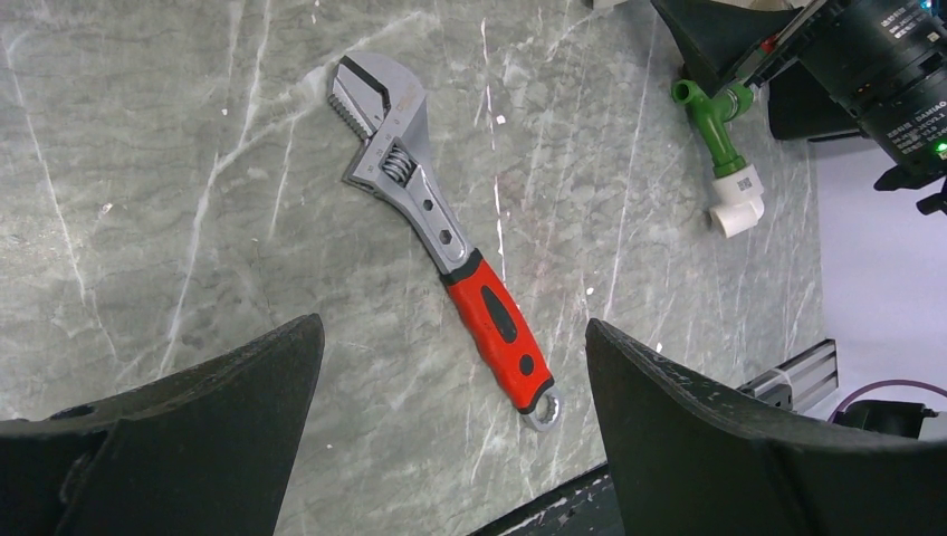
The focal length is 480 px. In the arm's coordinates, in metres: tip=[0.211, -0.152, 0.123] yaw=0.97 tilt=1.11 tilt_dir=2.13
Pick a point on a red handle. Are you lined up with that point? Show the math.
Red handle: at (491, 315)
Spot straight below the gripper: (315, 318)
Gap right in the picture: about 0.099 m
Gap up in the picture: about 0.002 m
Picture right, in the arm's axes = (cos(yaw), sin(yaw)) = (cos(0.97), sin(0.97)) = (0.565, 0.825)
Picture up, in the arm's axes = (-sin(yaw), cos(yaw)) = (-0.825, 0.565)
Move = gap right * picture right + gap up * picture up = 0.099 * (0.565, 0.825) + 0.002 * (-0.825, 0.565) = (0.054, 0.083) m
Goal = tip + move = (0.211, -0.152) + (0.054, 0.083) = (0.265, -0.069) m
Length of the move = sqrt(0.054^2 + 0.083^2) = 0.099 m
Lined up (within 0.02 m)? 0.099 >= 0.02, so no
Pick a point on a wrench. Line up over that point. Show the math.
Wrench: at (376, 94)
Spot straight below the gripper: (315, 318)
Gap right in the picture: about 0.020 m
Gap up in the picture: about 0.113 m
Picture right, in the arm's axes = (cos(yaw), sin(yaw)) = (cos(0.97), sin(0.97)) = (0.565, 0.825)
Picture up, in the arm's axes = (-sin(yaw), cos(yaw)) = (-0.825, 0.565)
Move = gap right * picture right + gap up * picture up = 0.020 * (0.565, 0.825) + 0.113 * (-0.825, 0.565) = (-0.082, 0.080) m
Goal = tip + move = (0.211, -0.152) + (-0.082, 0.080) = (0.129, -0.072) m
Length of the move = sqrt((-0.082)^2 + 0.080^2) = 0.115 m
Lined up before the move (within 0.02 m)? 0.115 >= 0.02, so no
